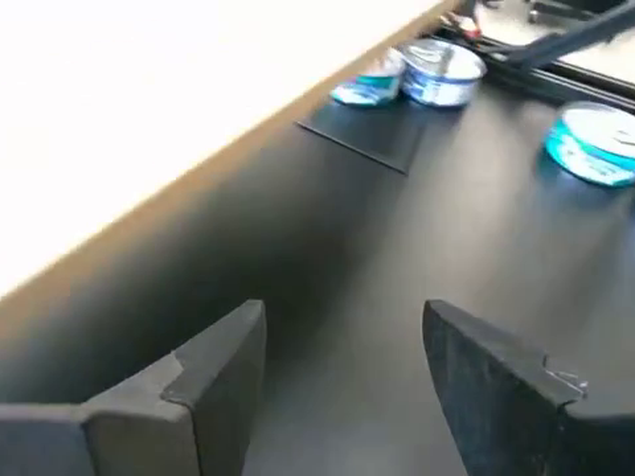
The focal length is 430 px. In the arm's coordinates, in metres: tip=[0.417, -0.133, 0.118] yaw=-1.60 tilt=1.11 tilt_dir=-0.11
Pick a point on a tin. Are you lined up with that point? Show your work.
Tin: at (603, 144)
Where the gripper would land if it went straight down: (285, 460)
Error right in the picture ~ 0.257 m
Error up in the picture ~ 0.247 m
Picture right, in the arm's axes = (cos(yaw), sin(yaw)) = (cos(-1.60), sin(-1.60)) = (-0.029, -1.000)
Picture up, in the arm's axes = (-sin(yaw), cos(yaw)) = (1.000, -0.029)
Move = error right * picture right + error up * picture up = 0.257 * (-0.029, -1.000) + 0.247 * (1.000, -0.029) = (0.240, -0.264) m
Goal = tip + move = (0.417, -0.133) + (0.240, -0.264) = (0.657, -0.397) m
Length of the move = sqrt(0.240**2 + (-0.264)**2) = 0.357 m
Lined up (within 0.02 m)? 0.357 >= 0.02, so no
